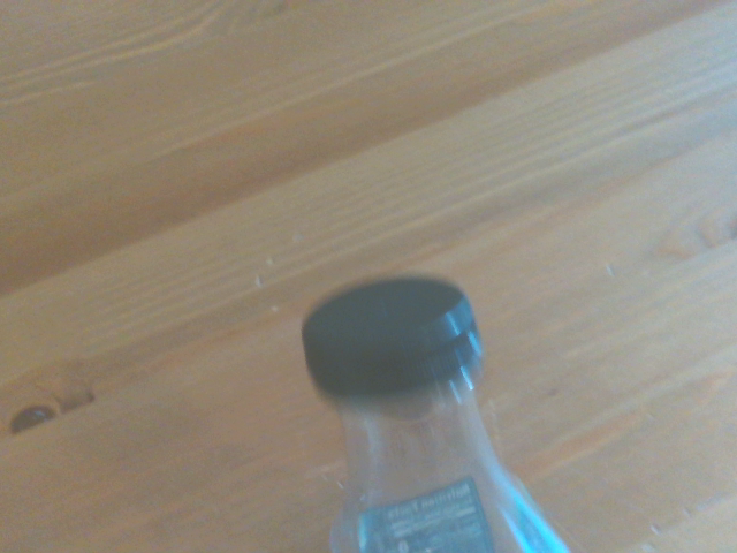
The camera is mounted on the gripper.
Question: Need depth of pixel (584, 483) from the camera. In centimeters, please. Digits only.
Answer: 30.9

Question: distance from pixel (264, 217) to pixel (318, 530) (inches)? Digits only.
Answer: 6.2

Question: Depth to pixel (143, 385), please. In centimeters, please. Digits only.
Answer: 32.8

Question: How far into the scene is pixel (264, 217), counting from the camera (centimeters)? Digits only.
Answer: 36.4

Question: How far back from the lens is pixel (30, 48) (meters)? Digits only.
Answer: 0.374

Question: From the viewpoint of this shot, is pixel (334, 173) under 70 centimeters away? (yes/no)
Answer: Yes.

